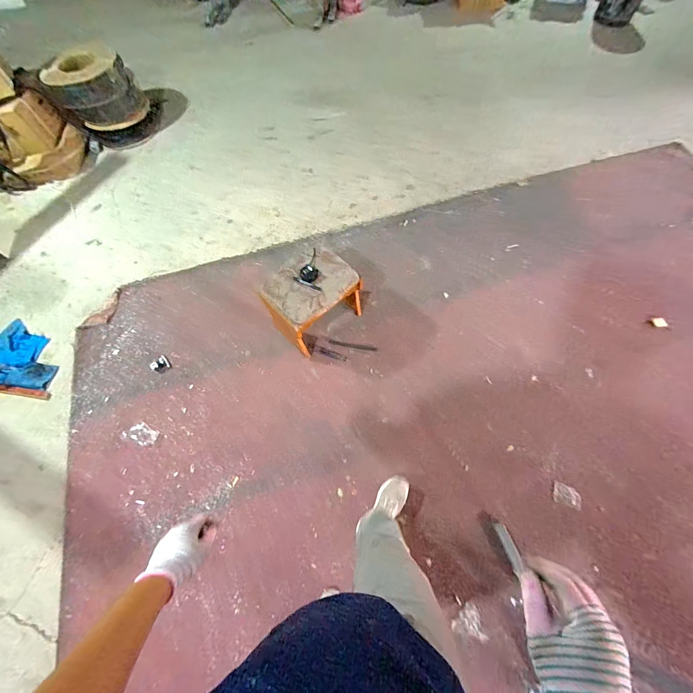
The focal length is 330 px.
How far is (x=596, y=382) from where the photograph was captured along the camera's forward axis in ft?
5.533

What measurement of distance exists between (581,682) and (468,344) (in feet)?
5.115

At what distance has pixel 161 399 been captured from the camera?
1.652 meters

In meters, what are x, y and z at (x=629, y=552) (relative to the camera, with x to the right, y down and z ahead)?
(1.131, 0.820, 1.323)

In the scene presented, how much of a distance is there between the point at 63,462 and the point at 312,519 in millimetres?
1266

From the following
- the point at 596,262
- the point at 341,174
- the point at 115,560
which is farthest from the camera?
the point at 341,174

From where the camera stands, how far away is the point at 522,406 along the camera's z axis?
161.7 centimetres

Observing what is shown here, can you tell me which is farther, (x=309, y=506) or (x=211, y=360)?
(x=211, y=360)

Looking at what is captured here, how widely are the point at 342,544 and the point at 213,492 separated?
0.603 m

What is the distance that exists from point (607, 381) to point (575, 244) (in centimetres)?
90.5

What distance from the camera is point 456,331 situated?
180.6 cm

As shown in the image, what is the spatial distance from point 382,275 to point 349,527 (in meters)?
1.288

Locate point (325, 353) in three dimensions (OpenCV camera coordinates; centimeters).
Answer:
(-11.0, 3.7, 170.7)

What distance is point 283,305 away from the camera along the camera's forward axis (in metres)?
1.394

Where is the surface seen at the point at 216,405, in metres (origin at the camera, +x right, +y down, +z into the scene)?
(-0.637, 0.287, 1.621)

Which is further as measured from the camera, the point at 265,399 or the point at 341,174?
the point at 341,174

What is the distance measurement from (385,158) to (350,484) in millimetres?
2265

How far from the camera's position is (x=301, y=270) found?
142.5 centimetres

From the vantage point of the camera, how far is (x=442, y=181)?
2.317m

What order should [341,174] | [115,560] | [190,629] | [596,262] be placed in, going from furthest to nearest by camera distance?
[341,174] → [596,262] → [115,560] → [190,629]

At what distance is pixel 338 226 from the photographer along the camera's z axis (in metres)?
2.096

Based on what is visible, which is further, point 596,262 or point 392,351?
point 596,262

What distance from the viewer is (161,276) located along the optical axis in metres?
1.982
